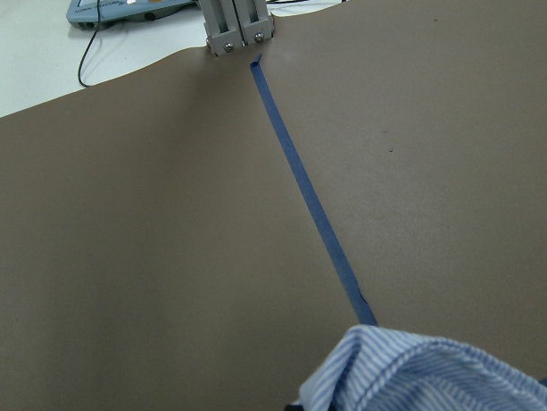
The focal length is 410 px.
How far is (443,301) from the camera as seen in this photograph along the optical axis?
251mm

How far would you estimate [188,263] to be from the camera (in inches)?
11.89

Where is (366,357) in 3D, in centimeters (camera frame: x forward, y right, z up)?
(16.5, 3.7, -6.1)

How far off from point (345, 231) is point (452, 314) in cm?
8.6

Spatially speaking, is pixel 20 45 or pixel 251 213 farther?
pixel 20 45

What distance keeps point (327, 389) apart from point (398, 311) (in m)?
0.110

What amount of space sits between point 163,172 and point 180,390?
18.1cm

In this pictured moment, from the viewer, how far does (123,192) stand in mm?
353

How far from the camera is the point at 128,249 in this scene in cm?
31.9

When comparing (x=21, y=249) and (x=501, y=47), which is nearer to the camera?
(x=21, y=249)

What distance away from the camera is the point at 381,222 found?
291 millimetres

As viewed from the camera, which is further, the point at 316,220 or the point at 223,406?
the point at 316,220

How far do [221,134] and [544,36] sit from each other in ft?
1.002

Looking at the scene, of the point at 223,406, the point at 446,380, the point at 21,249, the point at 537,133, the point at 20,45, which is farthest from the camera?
the point at 20,45

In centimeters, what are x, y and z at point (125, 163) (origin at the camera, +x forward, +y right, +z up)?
(37.2, -13.3, 3.7)

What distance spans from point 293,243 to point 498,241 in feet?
0.443

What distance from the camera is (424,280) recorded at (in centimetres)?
26.1

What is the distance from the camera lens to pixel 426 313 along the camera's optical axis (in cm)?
24.9

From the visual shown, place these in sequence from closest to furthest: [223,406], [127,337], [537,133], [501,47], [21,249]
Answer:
[223,406]
[127,337]
[537,133]
[21,249]
[501,47]

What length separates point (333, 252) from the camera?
0.286m

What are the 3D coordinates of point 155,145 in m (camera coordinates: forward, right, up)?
(0.379, -0.108, 0.055)

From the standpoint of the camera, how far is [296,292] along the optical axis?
27.3cm

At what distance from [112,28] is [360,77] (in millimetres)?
522
